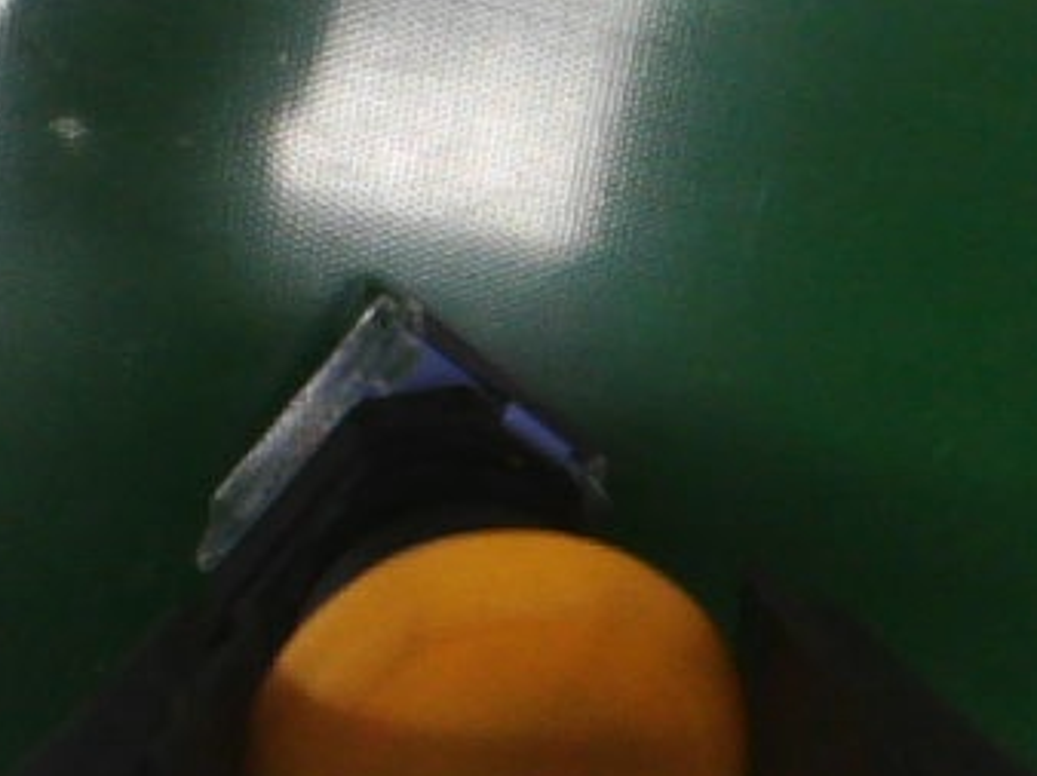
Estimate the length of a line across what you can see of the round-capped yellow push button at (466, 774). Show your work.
Actual size ≈ 3.8 cm
Edge pixels: (250, 774), (740, 774)
Size in the image = 740 - 250 = 490 px
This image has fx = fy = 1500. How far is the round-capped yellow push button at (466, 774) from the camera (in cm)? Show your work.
Depth = focal length × actual size / size in the image = 1500 × 3.8 / 490 = 11.6 cm
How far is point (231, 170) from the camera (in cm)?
17.7
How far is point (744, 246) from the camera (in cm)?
19.0
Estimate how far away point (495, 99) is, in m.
0.181
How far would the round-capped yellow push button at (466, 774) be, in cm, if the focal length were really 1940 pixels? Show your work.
Depth = focal length × actual size / size in the image = 1940 × 3.8 / 490 = 15.0 cm
